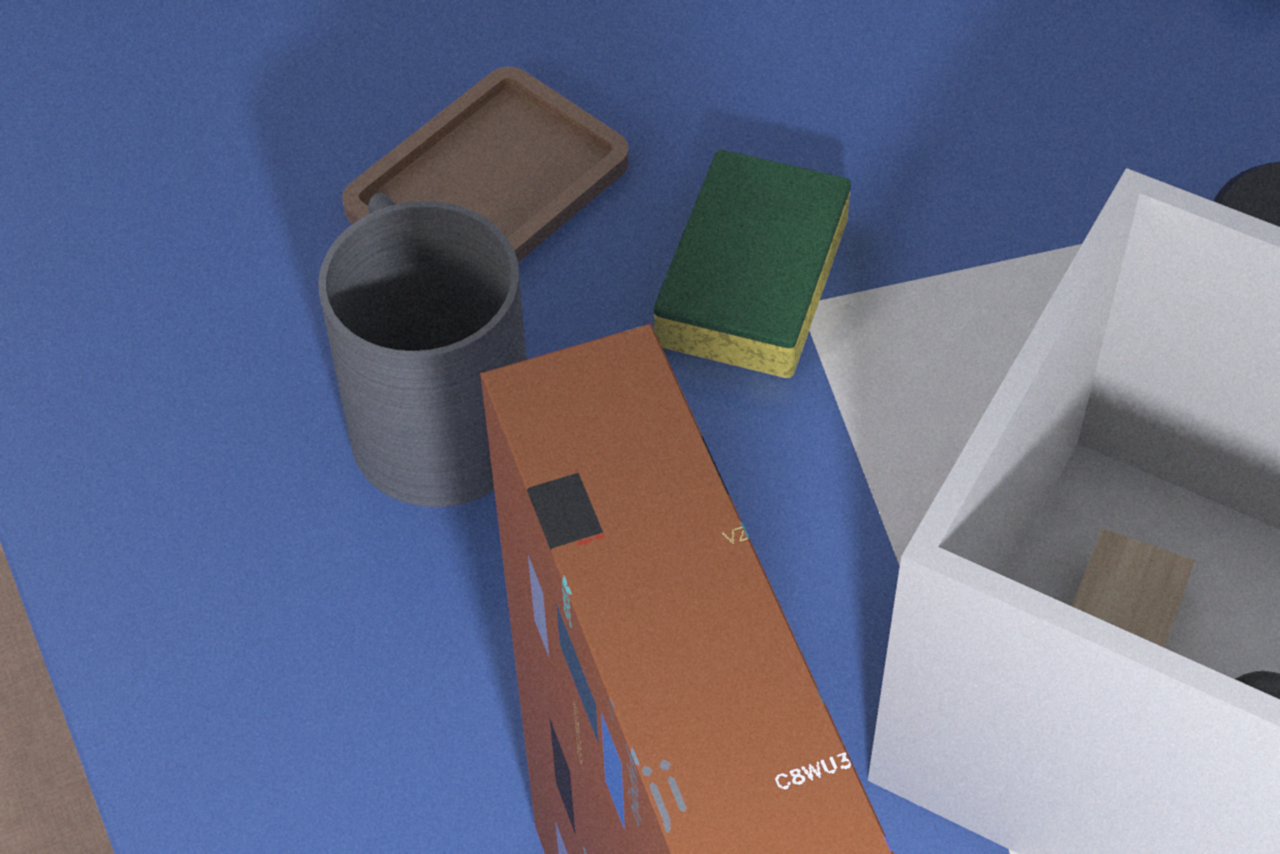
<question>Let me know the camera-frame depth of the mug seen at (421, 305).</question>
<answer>Its depth is about 39.5 inches.</answer>
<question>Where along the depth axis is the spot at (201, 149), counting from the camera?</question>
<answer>Estimated at 43.9 inches.</answer>
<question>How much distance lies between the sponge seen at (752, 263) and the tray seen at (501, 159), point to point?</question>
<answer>Roughly 5.9 inches.</answer>
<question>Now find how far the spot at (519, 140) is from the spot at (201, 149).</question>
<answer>They're about 6.2 inches apart.</answer>
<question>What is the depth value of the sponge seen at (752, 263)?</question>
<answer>It's about 40.6 inches away.</answer>
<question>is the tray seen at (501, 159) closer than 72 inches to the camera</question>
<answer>Yep.</answer>
